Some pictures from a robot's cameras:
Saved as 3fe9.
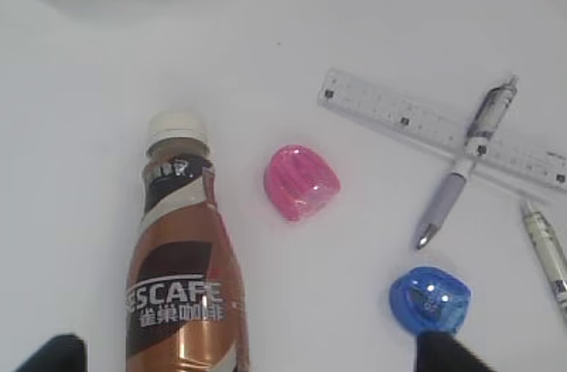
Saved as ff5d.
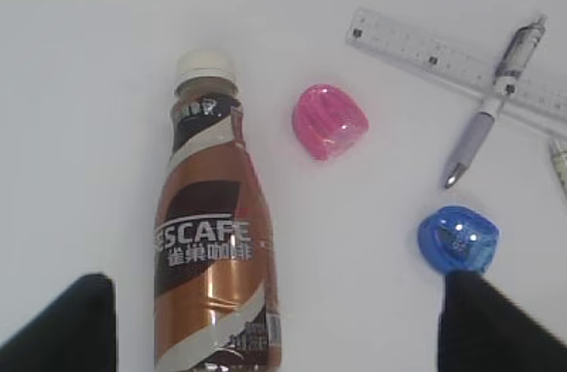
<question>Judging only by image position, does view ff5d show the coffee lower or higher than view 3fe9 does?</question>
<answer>higher</answer>
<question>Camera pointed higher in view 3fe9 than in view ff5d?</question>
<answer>yes</answer>
